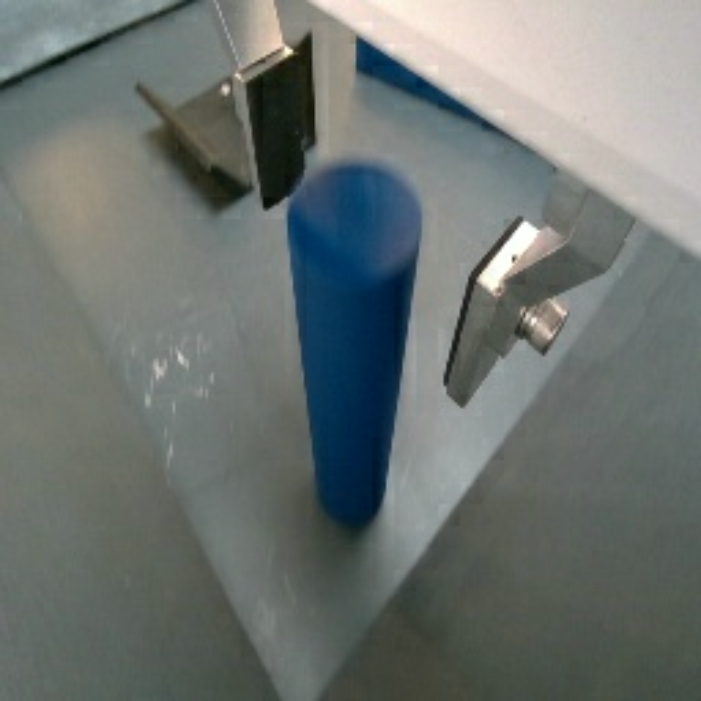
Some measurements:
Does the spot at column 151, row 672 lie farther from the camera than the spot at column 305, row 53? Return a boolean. False
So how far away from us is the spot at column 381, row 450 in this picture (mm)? 189 mm
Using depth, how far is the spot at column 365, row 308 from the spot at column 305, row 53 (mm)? 275 mm
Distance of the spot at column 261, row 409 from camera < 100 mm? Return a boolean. False
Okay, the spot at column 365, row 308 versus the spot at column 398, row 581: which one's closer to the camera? The spot at column 365, row 308
